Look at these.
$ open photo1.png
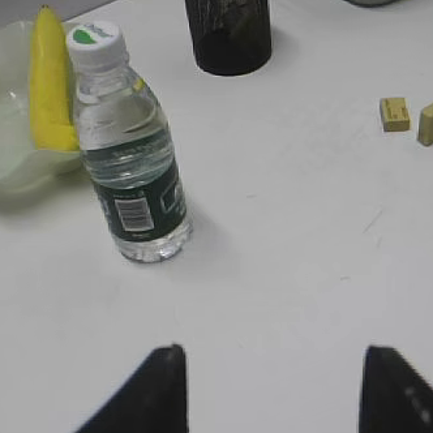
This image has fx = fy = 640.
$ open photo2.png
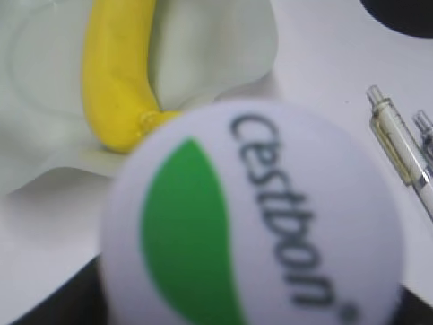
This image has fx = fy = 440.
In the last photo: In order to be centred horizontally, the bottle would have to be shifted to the left.
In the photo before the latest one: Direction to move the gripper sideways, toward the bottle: left.
